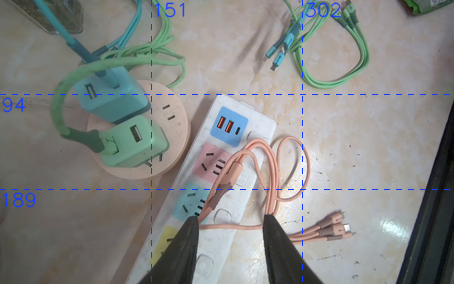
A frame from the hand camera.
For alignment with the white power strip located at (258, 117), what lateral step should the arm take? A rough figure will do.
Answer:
Estimate: 3 centimetres right.
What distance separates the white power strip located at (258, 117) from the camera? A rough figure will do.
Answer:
Estimated at 18 centimetres.
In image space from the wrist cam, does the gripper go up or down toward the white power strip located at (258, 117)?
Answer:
Needs to go up.
